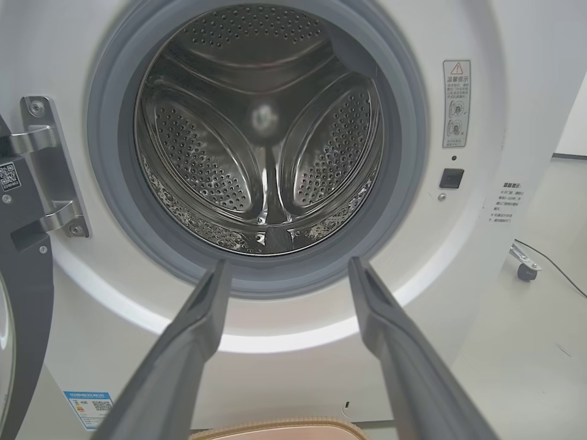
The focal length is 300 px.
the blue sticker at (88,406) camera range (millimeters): 402
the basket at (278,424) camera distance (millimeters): 379
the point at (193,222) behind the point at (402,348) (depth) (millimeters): 335
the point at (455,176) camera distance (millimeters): 313
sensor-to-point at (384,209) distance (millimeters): 325
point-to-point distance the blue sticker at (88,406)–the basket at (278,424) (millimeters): 269
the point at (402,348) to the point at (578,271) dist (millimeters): 1406
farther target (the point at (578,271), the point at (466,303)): point at (578,271)
